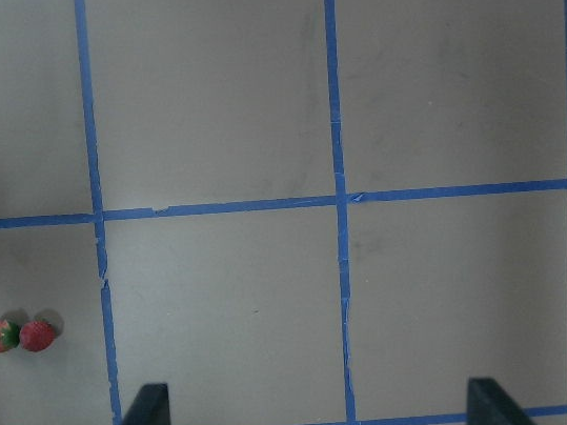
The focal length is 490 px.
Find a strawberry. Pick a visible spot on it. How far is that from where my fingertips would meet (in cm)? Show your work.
Where the fingertips would meet: at (315, 392), depth ≈ 16.0 cm
Strawberry: at (1, 336), depth ≈ 47.0 cm
Ahead = object depth − fingertip depth = 47.0 − 16.0 = 31.0 cm
Right of the fingertips ≈ -27.9 cm
Down from the fingertips ≈ 5.8 cm
Straight-line distance = √(ahead² + right² + down²) = √(31.0² + (-27.9)² + 5.8²) = 42.1 cm
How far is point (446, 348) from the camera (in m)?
0.51
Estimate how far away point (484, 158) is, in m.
0.49
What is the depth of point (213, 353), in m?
0.50
